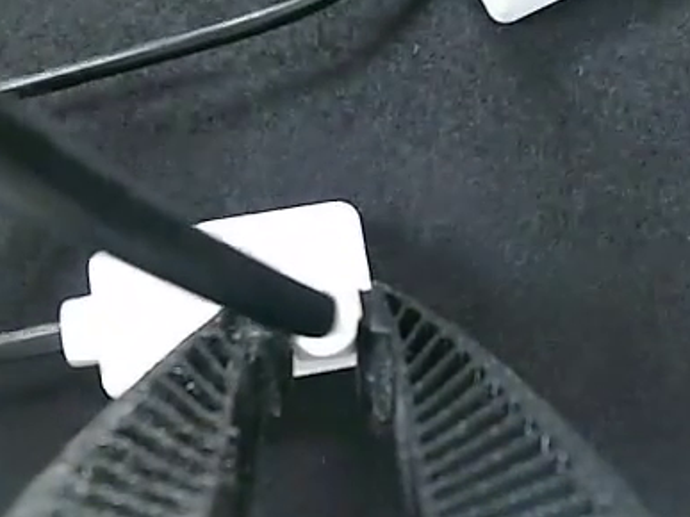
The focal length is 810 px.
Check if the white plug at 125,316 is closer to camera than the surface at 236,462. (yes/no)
No.

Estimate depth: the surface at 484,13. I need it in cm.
The camera is 16.8 centimetres from the surface at 484,13.

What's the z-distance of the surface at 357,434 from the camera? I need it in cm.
The depth is 15.5 centimetres.

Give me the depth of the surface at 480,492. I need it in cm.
9.0 centimetres.

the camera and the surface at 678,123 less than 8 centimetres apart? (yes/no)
No.

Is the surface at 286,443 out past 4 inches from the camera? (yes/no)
Yes.

